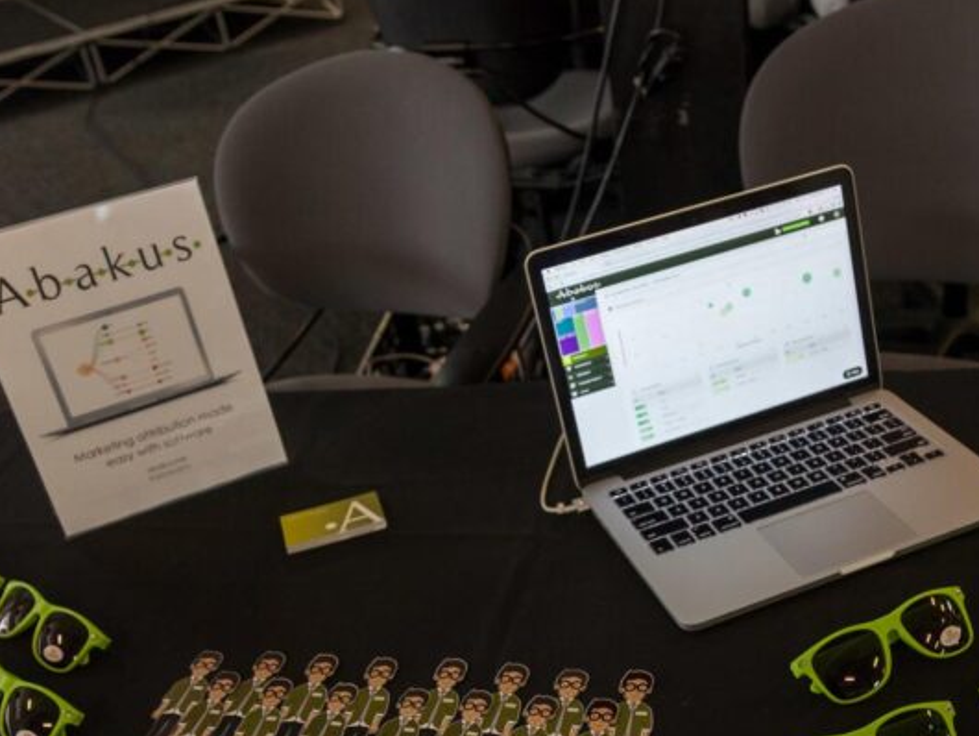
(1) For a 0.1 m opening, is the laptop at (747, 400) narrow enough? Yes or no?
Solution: no
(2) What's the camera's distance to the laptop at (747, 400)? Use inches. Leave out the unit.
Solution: 49.5
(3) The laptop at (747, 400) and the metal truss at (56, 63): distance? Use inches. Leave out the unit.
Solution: 157.9
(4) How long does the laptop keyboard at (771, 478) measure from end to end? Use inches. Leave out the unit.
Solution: 10.2
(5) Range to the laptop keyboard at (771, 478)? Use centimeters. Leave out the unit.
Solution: 121.3
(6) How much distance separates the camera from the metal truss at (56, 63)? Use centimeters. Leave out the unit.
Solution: 459.4
